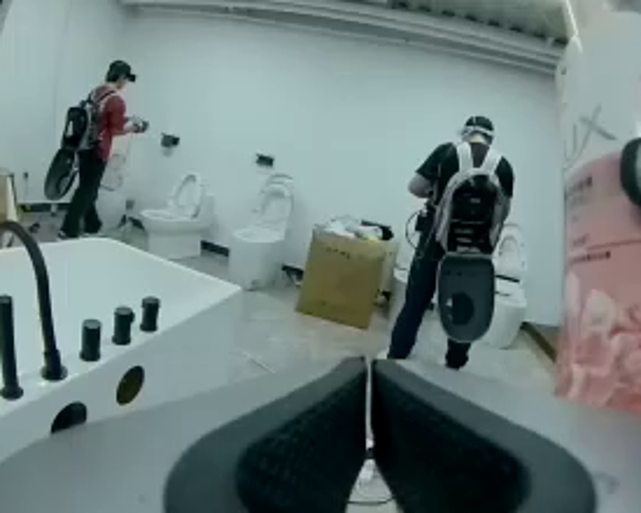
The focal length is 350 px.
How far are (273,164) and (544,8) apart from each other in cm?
299.1

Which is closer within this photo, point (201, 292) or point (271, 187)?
point (201, 292)

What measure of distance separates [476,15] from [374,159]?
70.82 inches

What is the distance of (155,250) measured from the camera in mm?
3118

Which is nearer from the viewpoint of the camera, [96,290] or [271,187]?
[96,290]

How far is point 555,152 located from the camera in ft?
9.410

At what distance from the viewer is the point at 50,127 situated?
10.422ft

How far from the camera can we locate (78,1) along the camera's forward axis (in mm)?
2805

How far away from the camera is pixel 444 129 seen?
10.043ft

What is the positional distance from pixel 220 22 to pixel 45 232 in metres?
2.805

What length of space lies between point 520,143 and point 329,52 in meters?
2.123

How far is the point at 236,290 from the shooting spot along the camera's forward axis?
1.400 m

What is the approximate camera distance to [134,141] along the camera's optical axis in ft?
12.457

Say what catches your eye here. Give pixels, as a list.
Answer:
- bottle [637,218]

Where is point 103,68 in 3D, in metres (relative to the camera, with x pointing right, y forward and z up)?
(-2.638, 3.514, 2.087)

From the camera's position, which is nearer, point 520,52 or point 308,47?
point 520,52

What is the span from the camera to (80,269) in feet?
4.627

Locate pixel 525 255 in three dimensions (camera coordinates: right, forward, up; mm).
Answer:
(2003, 3139, -46)
